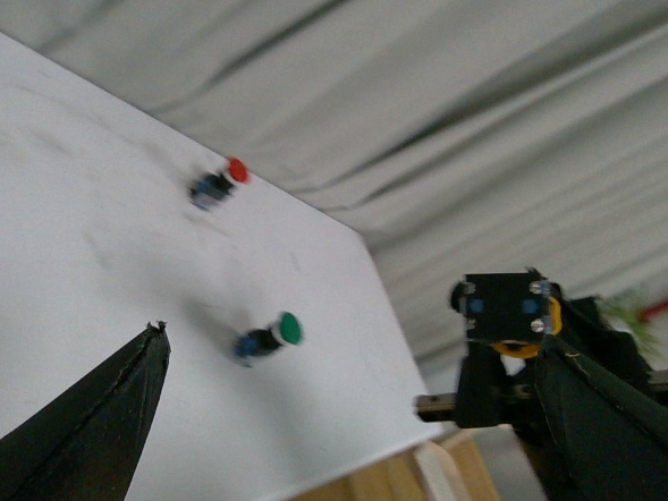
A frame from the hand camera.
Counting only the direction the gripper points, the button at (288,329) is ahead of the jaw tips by 29.1 cm.
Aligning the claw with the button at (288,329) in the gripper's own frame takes 2.6 cm to the left and 25.8 cm down.
